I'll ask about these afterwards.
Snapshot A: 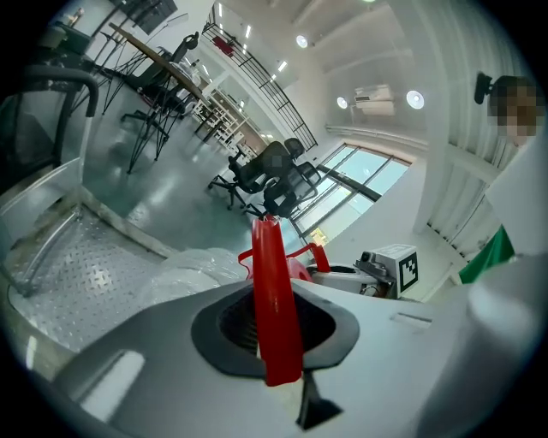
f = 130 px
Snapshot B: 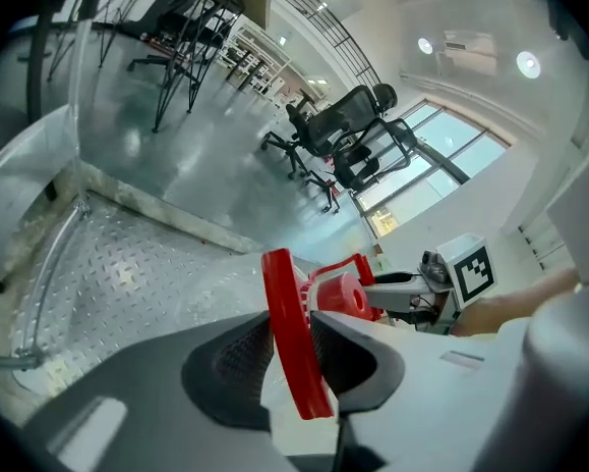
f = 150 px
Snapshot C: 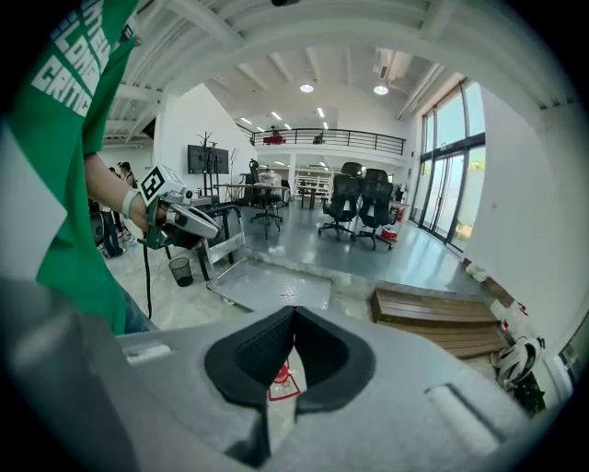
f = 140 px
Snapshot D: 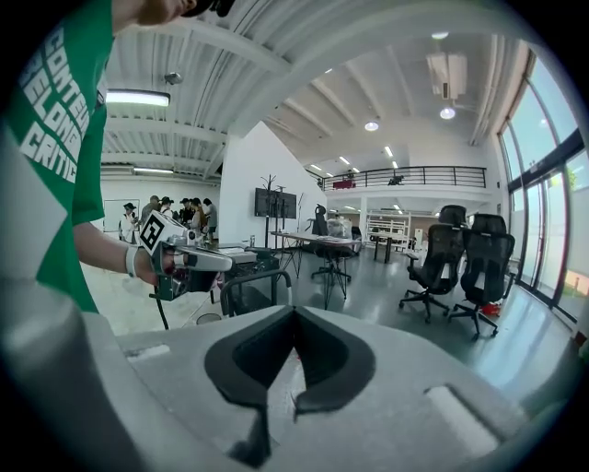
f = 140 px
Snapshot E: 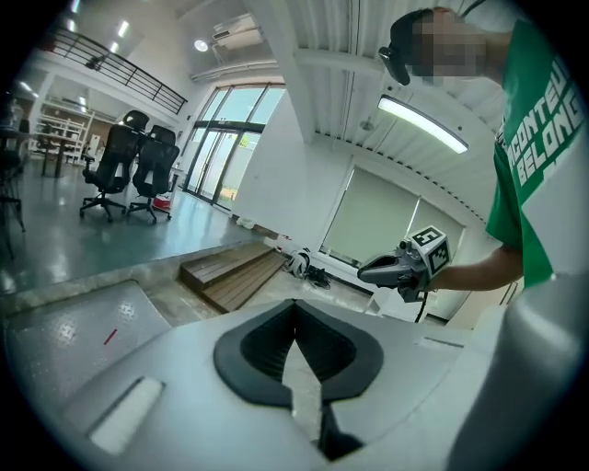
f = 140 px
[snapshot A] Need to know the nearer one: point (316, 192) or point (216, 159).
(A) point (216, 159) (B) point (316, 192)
(B)
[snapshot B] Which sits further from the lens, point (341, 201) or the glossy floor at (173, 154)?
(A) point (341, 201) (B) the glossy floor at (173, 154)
(A)
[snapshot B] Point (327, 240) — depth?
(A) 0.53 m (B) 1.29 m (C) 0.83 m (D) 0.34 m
(B)
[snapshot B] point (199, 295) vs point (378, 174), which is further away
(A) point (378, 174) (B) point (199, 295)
(A)
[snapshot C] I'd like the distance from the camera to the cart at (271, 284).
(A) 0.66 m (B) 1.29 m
(B)
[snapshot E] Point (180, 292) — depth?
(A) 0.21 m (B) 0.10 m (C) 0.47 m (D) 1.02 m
(D)
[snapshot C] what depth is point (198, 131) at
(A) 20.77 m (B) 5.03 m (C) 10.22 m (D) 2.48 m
(D)
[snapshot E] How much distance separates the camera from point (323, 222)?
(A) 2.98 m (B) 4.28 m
(A)
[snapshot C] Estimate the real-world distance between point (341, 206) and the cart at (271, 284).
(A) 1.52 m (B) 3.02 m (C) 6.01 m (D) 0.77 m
(A)
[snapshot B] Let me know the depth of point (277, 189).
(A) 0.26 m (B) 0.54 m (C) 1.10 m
(C)
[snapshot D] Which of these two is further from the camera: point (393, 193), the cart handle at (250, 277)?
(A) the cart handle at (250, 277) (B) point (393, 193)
(B)
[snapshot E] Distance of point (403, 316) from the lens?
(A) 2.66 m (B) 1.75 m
(B)
